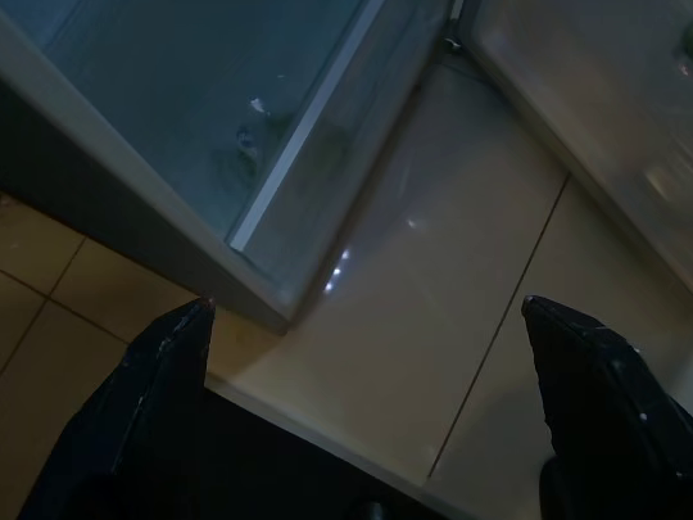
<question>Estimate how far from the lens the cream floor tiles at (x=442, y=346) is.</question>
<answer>74.0 cm</answer>
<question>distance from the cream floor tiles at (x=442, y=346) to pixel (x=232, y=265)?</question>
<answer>46.0 cm</answer>
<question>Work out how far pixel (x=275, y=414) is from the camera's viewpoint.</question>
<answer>72.8 cm</answer>
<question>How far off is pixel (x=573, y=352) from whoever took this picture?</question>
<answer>8.7 cm</answer>
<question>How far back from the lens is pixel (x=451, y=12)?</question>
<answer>76.4 cm</answer>
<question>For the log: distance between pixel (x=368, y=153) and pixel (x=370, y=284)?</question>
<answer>18.9 cm</answer>
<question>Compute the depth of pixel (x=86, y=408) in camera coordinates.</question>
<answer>7.0 cm</answer>
